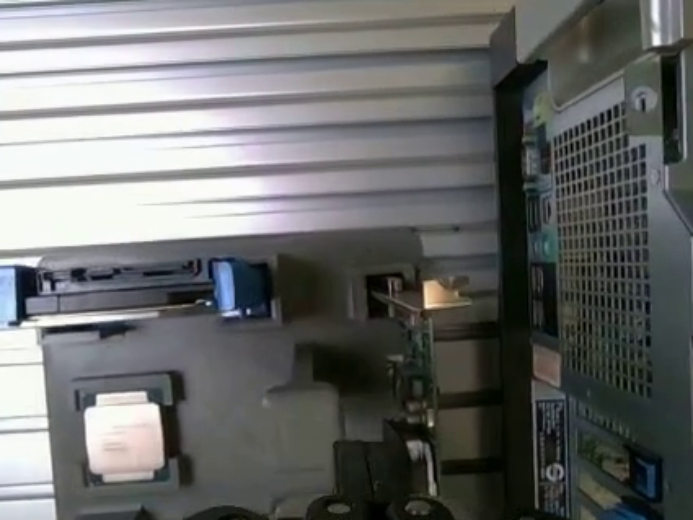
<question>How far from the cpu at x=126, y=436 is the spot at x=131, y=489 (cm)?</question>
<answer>The real-world distance between the spot at x=131, y=489 and the cpu at x=126, y=436 is approximately 3.1 cm.</answer>
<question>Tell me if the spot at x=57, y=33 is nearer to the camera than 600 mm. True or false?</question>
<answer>True</answer>
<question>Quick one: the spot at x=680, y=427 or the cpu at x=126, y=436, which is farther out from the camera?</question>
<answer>Given the cpu at x=126, y=436 and the spot at x=680, y=427, the farther one from the lens is the cpu at x=126, y=436.</answer>
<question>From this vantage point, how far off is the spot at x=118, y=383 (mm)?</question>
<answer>The camera is separated from the spot at x=118, y=383 by 338 mm.</answer>
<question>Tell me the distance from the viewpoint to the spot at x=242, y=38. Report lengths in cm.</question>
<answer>From where the picture was taken, the spot at x=242, y=38 is about 36.0 cm away.</answer>
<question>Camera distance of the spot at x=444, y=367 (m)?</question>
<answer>The camera is separated from the spot at x=444, y=367 by 0.367 m.</answer>
